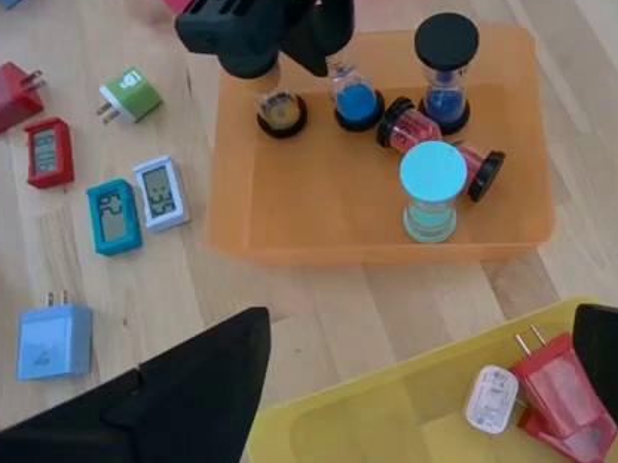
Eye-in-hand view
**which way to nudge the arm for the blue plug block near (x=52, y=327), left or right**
Left.

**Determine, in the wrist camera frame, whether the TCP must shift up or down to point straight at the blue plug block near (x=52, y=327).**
Down.

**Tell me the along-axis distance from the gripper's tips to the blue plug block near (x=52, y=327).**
24.0 centimetres.

